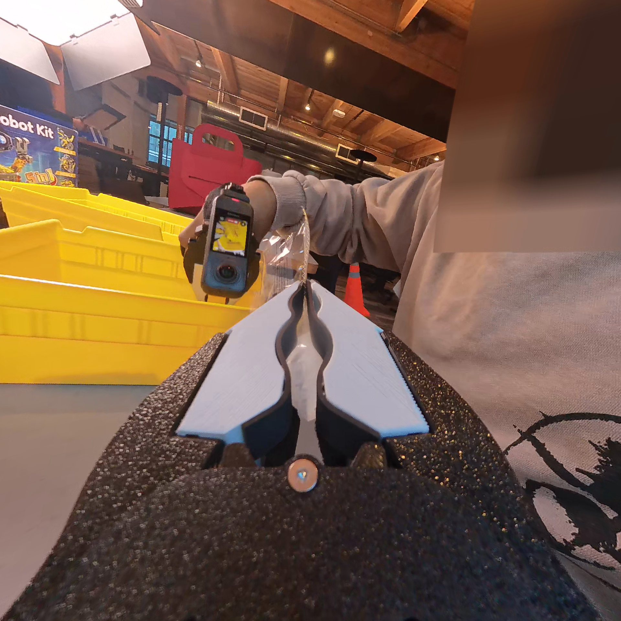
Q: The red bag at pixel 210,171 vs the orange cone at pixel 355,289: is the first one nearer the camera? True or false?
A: True
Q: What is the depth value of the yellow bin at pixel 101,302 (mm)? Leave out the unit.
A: 203
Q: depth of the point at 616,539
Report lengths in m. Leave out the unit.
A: 0.165
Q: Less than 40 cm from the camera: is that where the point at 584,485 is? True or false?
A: True
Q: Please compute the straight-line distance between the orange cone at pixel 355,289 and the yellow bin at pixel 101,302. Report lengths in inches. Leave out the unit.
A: 100.3
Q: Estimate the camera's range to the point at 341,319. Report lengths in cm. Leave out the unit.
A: 10.4
